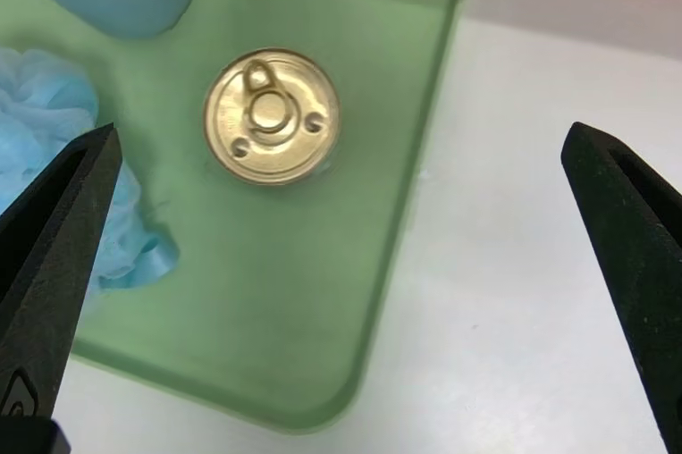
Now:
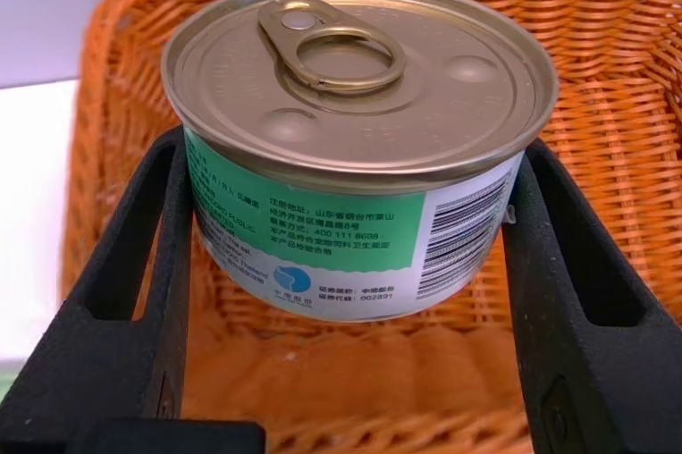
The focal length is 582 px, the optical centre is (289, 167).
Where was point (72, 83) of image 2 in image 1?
out of view
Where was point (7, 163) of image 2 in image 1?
out of view
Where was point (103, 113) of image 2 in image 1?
out of view
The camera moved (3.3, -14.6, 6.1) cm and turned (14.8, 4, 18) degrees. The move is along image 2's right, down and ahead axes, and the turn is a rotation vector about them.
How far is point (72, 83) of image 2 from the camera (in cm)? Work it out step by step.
Same point in image 1: out of view, so can't triangulate
Estimated depth ≈ 35.3 cm
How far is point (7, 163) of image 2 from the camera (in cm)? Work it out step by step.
Same point in image 1: out of view, so can't triangulate
Estimated depth ≈ 34.0 cm
